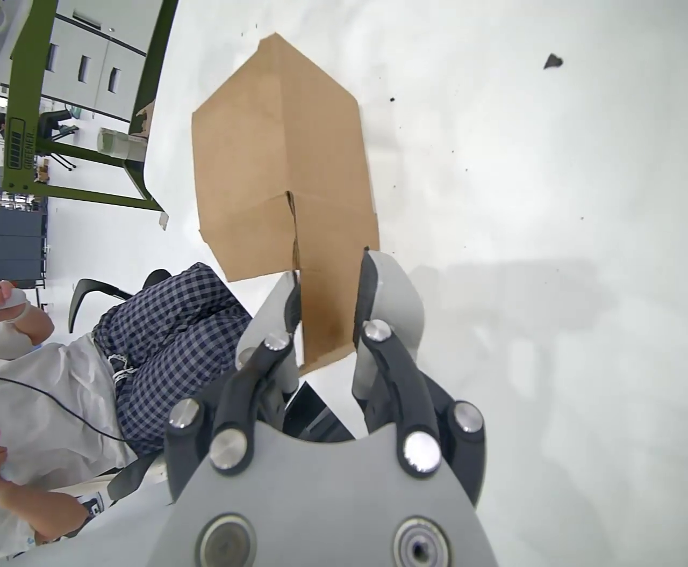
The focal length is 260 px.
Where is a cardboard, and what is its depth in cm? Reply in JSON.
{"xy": [285, 197], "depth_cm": 12.2}
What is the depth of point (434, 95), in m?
0.149
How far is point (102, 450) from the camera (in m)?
0.501
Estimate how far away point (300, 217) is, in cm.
12.4
